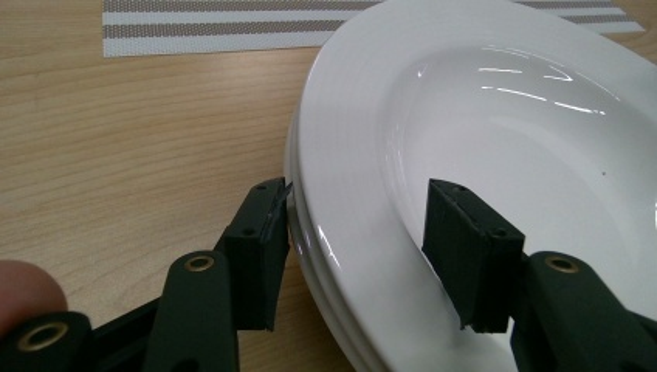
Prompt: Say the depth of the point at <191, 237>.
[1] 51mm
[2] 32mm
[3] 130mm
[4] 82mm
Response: 3

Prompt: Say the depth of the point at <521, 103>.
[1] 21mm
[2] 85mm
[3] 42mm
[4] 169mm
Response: 4

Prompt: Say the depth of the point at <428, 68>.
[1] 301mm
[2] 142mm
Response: 2

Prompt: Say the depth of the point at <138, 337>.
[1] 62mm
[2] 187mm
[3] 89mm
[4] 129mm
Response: 1

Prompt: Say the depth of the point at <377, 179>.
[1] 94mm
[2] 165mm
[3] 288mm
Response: 1

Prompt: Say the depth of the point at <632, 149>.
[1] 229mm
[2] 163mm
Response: 2

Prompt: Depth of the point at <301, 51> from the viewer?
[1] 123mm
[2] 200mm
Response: 2

